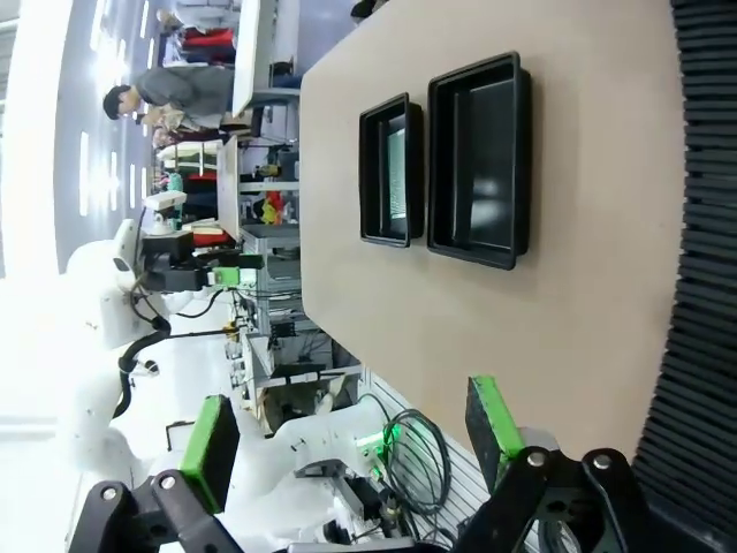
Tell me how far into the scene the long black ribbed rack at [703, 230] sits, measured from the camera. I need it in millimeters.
The camera is 191 millimeters from the long black ribbed rack at [703, 230].
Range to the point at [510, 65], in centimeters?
I'd say 31.4 centimeters.
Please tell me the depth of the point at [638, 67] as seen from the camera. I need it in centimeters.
Close to 22.6 centimeters.
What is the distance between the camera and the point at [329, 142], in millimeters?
Maybe 785 millimeters.
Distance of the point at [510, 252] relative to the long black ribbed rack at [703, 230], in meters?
The distance is about 0.187 meters.
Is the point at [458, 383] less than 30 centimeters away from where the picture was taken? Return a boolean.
false
